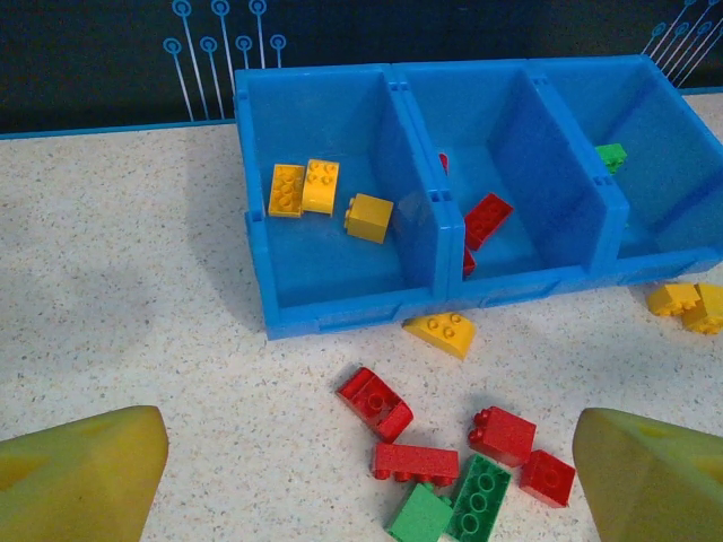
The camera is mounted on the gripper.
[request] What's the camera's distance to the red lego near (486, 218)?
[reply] Approximately 46.6 centimetres
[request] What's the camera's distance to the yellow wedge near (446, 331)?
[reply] Approximately 39.7 centimetres
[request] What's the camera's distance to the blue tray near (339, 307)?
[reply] Approximately 36.0 centimetres
